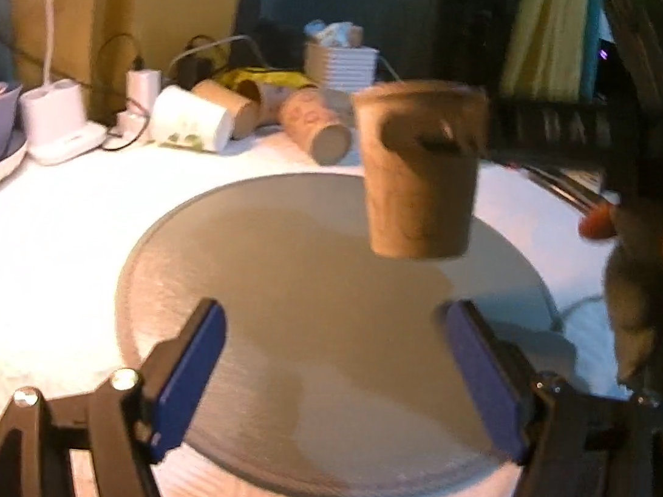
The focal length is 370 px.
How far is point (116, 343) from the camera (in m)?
0.167
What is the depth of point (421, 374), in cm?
18.1
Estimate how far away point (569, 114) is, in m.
0.089
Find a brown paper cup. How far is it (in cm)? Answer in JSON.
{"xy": [313, 127], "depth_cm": 39.6}
